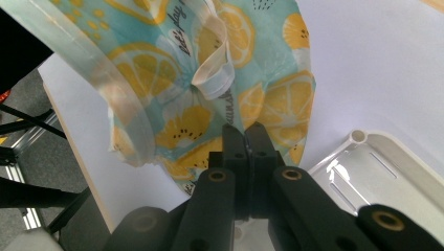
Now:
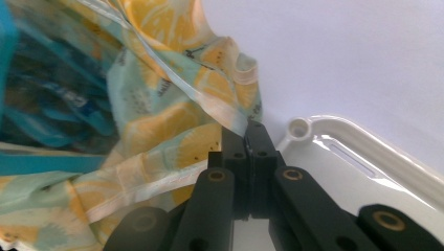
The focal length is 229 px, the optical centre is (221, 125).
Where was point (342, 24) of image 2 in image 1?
[392, 73]
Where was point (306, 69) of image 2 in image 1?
[360, 98]
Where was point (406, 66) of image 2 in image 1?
[430, 111]
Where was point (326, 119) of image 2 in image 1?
[377, 134]
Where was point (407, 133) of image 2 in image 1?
[423, 155]
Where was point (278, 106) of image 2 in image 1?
[335, 119]
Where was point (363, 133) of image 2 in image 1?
[401, 147]
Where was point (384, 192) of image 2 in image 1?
[401, 189]
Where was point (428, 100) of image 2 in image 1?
[441, 137]
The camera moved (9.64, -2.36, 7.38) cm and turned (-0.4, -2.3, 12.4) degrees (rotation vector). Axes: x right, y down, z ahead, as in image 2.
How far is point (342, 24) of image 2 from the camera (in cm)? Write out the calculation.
In image 1: (392, 73)
Lens distortion: small
With the camera's turn undone = (392, 73) rotated by (0.4, 2.3, -12.4) degrees = (391, 32)
Disparity in x = 391 - 342 = 49 px
Pixels from centre = 391 - 221 = 170 px
Depth = (focal length * move right - pixels from centre * move ahead) / disparity = (229 * 9.64 - 170 * 7.38) / 49 = (2207.56 - 1254.6) / 49 = 952.96 / 49 = 19.4 cm
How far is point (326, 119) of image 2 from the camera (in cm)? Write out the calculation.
In image 1: (377, 134)
Lens distortion: small
With the camera's turn undone = (377, 134) rotated by (0.4, 2.3, -12.4) degrees = (389, 97)
Disparity in x = 389 - 326 = 63 px
Pixels from centre = 389 - 221 = 168 px
Depth = (focal length * move right - pixels from centre * move ahead) / disparity = (229 * 9.64 - 168 * 7.38) / 63 = (2207.56 - 1239.84) / 63 = 967.72 / 63 = 15.4 cm
